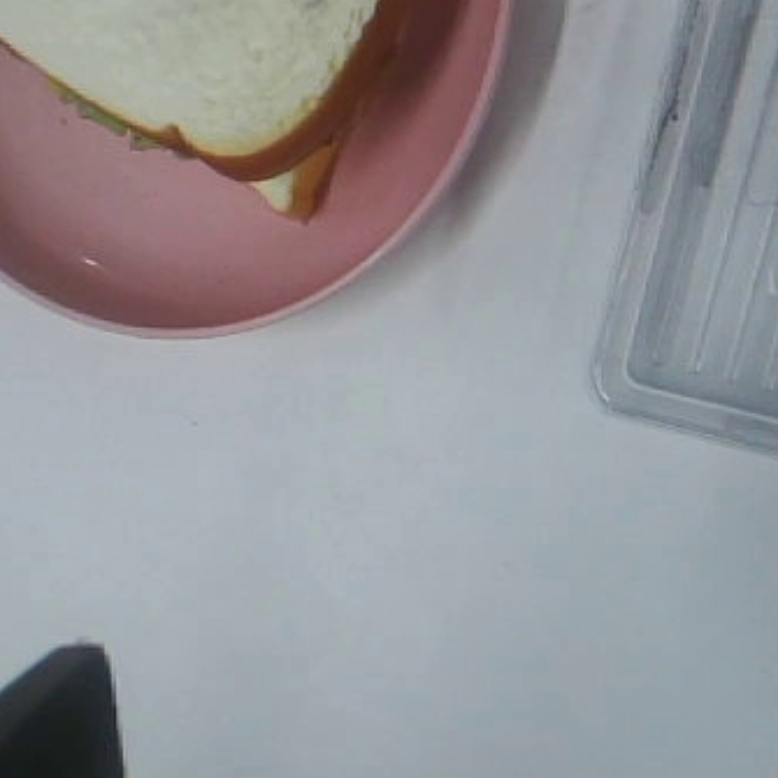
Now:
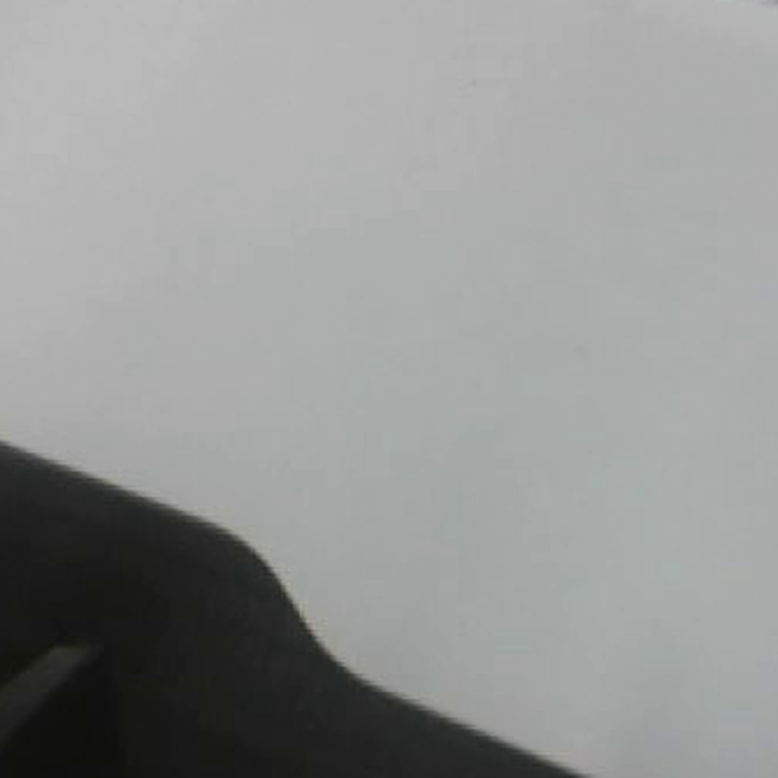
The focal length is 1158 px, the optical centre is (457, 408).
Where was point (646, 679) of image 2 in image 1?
out of view
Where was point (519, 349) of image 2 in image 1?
out of view
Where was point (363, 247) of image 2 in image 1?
[432, 759]
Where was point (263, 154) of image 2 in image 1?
[316, 663]
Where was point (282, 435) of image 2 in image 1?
out of view
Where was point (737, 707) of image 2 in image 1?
out of view
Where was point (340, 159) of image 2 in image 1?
[392, 662]
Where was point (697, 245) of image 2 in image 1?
[769, 740]
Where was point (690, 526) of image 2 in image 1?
out of view
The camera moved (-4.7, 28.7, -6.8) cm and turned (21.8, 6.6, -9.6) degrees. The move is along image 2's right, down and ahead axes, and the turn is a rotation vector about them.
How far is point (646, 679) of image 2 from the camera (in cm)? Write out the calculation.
Match in image 1: out of view, so can't triangulate
Estimated depth ~ 31.7 cm
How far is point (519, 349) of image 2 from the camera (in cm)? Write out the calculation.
Match in image 1: out of view, so can't triangulate
Estimated depth ~ 35.3 cm
